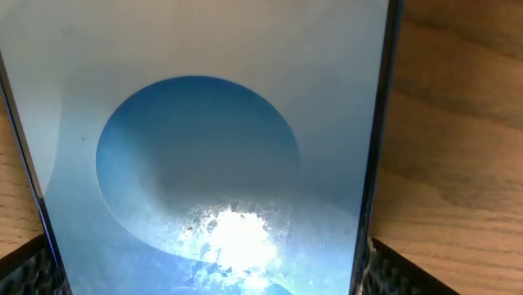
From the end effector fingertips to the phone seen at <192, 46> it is 57 mm.
